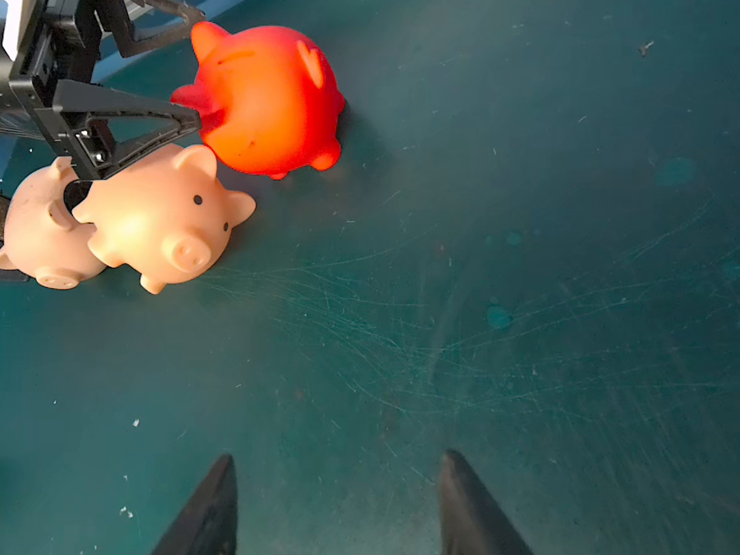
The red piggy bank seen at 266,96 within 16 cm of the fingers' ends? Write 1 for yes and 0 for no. 0
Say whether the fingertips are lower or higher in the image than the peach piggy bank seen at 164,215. lower
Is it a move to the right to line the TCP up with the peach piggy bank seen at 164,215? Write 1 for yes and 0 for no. 0
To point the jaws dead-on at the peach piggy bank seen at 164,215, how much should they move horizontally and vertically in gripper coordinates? 12.5 cm to the left, 4.0 cm down
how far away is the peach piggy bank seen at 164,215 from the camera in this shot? 32.4 cm
